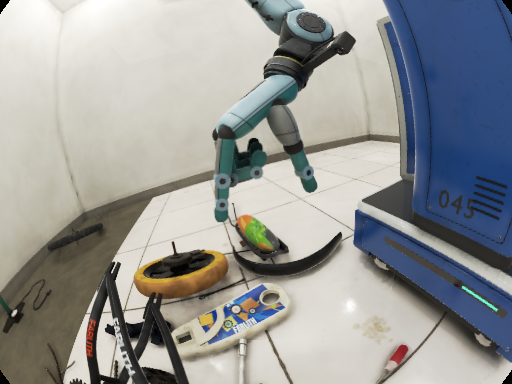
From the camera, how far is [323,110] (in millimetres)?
1924

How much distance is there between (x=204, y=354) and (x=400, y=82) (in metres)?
0.822

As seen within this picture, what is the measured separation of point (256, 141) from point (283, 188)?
890 millimetres

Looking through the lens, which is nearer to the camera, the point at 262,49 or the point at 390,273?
the point at 390,273

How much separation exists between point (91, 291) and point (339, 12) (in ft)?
11.963

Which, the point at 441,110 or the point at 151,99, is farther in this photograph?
the point at 151,99

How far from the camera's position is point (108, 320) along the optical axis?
13.65 inches

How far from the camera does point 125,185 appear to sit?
152.0 centimetres

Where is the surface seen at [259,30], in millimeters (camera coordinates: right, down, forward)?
(37, -1706, 1470)

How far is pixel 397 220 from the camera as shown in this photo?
0.295m

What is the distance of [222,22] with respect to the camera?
1.343 metres

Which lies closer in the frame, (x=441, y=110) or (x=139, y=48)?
(x=441, y=110)

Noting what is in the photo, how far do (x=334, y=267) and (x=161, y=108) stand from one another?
1.758 metres

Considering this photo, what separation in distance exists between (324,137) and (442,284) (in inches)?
80.81

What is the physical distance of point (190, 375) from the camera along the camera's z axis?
22.7cm

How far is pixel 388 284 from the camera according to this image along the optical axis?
0.339 m

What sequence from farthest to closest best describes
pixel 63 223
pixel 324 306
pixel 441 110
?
pixel 63 223, pixel 324 306, pixel 441 110

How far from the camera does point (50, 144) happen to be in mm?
967

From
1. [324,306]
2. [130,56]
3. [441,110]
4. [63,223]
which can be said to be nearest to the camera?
[441,110]

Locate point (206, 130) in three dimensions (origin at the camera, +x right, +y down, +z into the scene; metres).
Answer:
(-0.458, -0.569, 1.635)

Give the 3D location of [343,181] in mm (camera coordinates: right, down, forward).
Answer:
(520, -62, 1033)

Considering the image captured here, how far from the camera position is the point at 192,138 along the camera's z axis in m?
1.616

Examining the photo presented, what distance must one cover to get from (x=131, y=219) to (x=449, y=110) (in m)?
1.594
